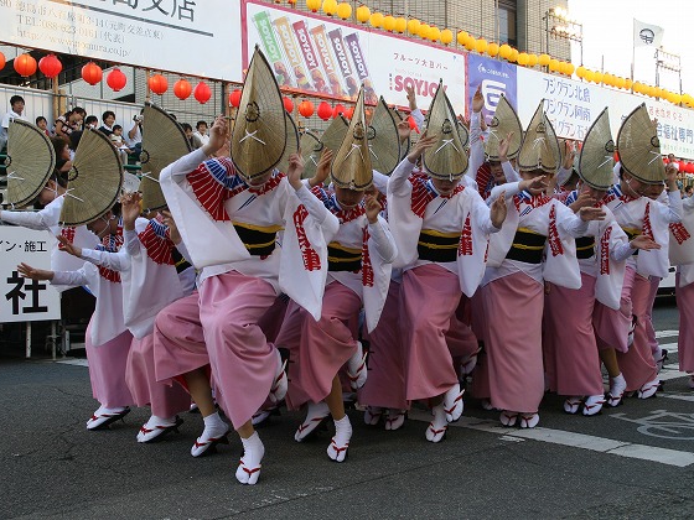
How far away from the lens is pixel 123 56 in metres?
12.4

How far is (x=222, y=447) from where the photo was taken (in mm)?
4963

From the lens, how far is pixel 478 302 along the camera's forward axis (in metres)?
5.95

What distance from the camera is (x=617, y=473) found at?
4.24 m

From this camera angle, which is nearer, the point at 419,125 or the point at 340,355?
the point at 340,355

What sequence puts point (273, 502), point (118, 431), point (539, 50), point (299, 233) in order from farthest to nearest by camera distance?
point (539, 50) > point (118, 431) > point (299, 233) > point (273, 502)

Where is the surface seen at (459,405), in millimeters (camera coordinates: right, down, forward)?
(690, 896, 5137)

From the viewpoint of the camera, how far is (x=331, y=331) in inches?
190

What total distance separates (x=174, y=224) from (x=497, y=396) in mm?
2350

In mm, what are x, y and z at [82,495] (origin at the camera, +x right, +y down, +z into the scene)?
(-1252, 1118, 3984)

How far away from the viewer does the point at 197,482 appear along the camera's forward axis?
420 cm

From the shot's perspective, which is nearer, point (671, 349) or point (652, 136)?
point (652, 136)

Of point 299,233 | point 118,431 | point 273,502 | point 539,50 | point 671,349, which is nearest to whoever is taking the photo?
point 273,502

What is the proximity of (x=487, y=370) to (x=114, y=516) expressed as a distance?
115 inches

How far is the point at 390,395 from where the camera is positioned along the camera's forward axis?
5.45 metres

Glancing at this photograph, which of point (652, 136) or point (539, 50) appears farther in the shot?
point (539, 50)

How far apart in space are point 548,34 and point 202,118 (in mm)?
14138

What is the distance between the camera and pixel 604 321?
6275 mm

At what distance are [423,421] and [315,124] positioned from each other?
13316 millimetres

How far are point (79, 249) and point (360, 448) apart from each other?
2.09m

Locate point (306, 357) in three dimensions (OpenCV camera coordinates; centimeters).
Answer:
(-23, 56, 479)

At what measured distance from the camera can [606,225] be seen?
20.1 feet

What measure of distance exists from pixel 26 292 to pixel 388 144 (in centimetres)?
481
